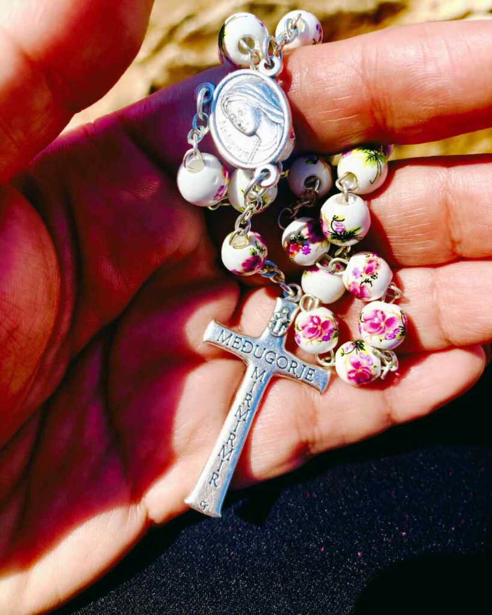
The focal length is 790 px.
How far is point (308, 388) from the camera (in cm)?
13.5
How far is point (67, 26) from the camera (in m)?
0.099
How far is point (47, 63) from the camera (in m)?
0.101
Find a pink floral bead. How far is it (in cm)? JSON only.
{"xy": [382, 325], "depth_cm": 12.7}
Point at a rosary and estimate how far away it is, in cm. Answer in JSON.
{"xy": [306, 239], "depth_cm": 12.7}
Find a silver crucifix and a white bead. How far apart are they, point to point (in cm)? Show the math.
Silver crucifix: at (249, 397), depth: about 13.1 cm
White bead: at (238, 33), depth: about 12.2 cm
Gap across the image: about 5.7 cm
Depth gap = 13.1 - 12.2 = 0.9 cm
Straight-line distance = sqrt(gap across the image^2 + depth gap^2) = sqrt(5.7^2 + 0.9^2) = 5.8 cm
